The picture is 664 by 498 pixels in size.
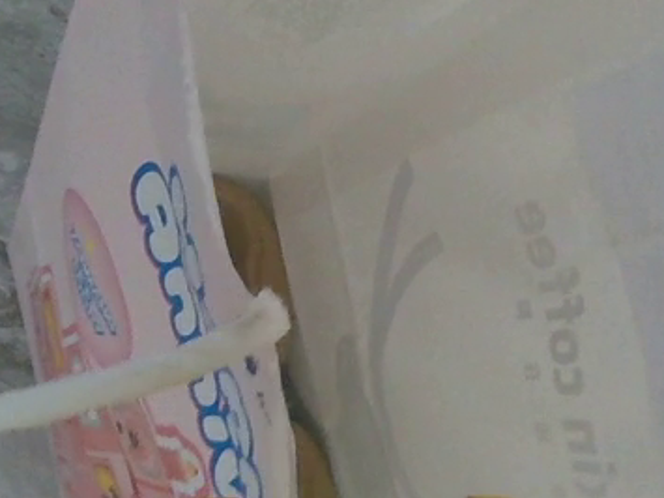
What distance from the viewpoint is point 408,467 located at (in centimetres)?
28.0

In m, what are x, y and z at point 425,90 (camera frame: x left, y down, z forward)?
(-0.028, -0.047, 0.218)

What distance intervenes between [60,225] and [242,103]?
69mm

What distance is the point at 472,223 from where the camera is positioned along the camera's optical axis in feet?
0.715

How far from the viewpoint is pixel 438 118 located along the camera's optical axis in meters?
0.220

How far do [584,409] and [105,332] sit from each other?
0.124 meters

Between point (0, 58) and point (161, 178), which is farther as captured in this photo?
point (0, 58)

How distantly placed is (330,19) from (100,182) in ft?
0.206

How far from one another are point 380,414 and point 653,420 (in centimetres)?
13.6

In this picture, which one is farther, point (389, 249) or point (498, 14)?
point (389, 249)

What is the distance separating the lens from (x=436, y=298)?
0.241 meters

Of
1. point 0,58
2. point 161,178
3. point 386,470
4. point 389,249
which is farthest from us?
point 0,58

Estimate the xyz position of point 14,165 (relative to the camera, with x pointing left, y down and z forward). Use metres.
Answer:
(0.152, -0.040, 0.353)

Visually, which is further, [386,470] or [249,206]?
[249,206]

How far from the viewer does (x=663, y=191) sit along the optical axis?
15.8 centimetres

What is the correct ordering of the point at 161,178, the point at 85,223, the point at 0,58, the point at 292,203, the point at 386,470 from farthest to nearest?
1. the point at 0,58
2. the point at 292,203
3. the point at 386,470
4. the point at 85,223
5. the point at 161,178

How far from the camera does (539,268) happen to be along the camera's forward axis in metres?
0.197

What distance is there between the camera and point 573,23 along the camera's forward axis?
16.3 centimetres

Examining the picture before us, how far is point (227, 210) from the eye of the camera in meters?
0.340

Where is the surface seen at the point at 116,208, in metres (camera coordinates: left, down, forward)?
(0.044, -0.008, 0.152)

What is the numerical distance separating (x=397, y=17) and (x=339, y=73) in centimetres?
3.9

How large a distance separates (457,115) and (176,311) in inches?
4.29

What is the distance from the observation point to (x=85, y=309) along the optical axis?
189 millimetres
